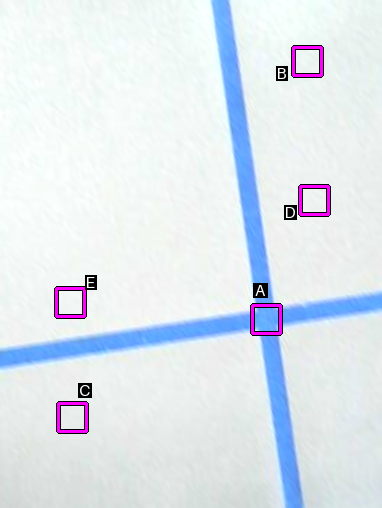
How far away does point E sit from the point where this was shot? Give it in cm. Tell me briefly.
Depth: 37 centimeters.
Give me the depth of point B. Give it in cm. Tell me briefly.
39 centimeters or so.
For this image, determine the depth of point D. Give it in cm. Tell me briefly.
Around 39 centimeters.
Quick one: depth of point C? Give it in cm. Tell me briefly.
Estimated at 36 centimeters.
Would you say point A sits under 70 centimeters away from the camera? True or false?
true
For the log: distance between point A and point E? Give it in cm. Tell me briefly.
Estimated: 11 centimeters.
